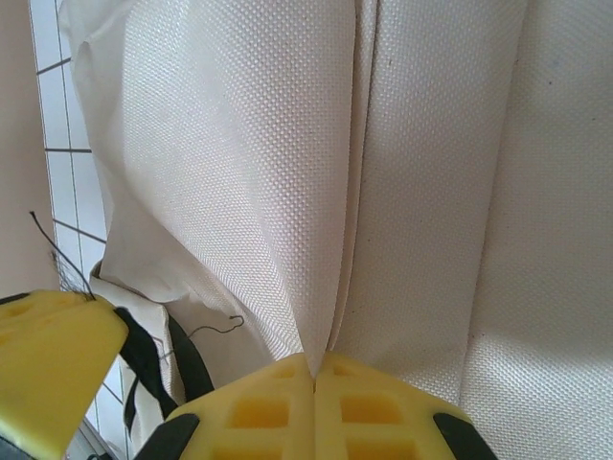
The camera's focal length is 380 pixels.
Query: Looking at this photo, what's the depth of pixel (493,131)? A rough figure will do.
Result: 0.09 metres
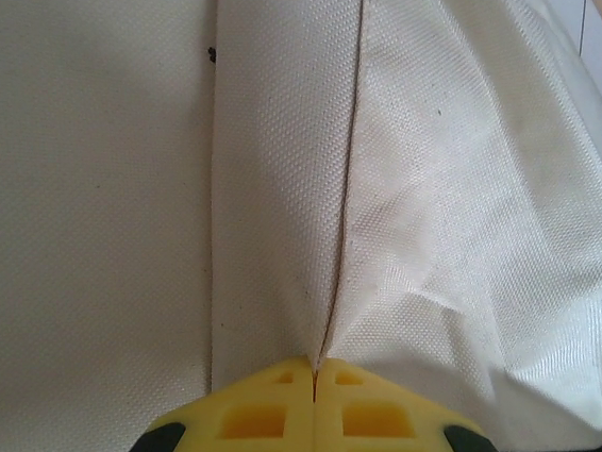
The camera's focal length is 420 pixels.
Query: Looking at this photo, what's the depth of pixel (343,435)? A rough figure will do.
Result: 0.06 metres
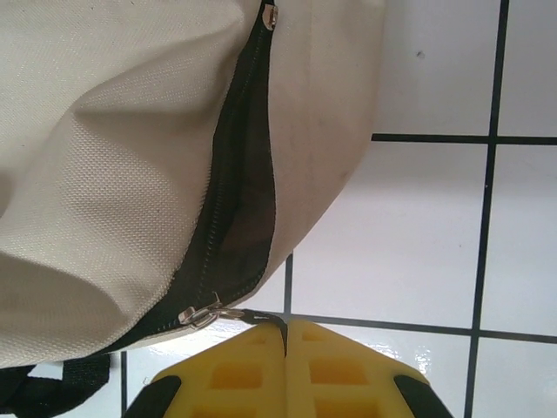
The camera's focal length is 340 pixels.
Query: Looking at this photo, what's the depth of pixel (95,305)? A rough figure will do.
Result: 0.09 metres
